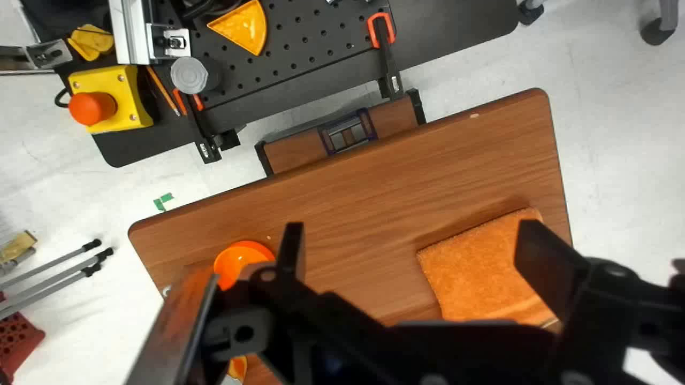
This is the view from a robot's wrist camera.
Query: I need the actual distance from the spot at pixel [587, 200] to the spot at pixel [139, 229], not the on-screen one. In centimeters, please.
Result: Estimated: 130.0 centimeters.
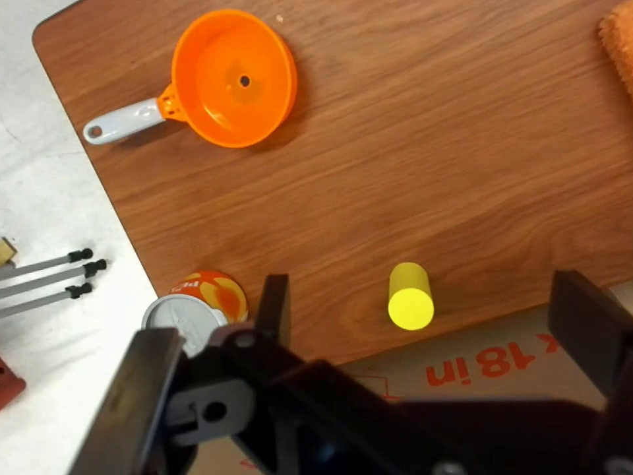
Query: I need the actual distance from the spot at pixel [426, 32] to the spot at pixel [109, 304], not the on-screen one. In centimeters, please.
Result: Estimated: 117.6 centimeters.
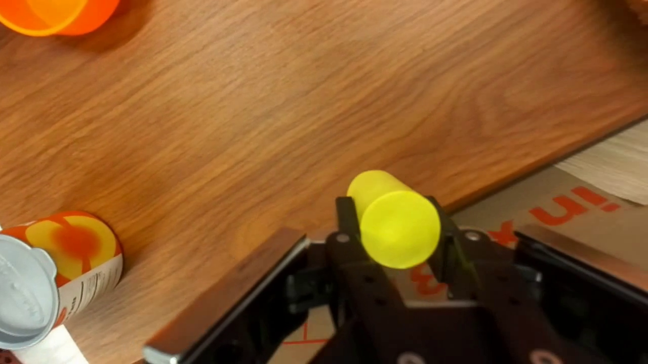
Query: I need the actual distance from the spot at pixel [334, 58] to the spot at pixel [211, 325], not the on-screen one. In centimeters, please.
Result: Estimated: 17.1 centimeters.
